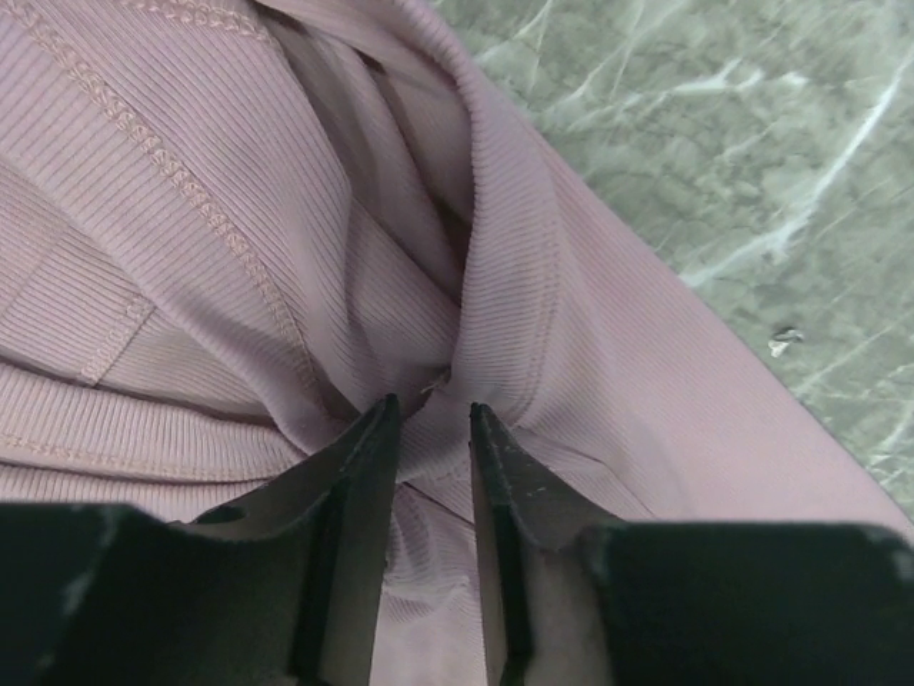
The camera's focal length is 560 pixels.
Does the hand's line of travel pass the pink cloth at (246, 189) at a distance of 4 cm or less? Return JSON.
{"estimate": false}
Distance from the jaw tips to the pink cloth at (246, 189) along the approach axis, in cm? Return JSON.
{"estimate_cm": 1.6}
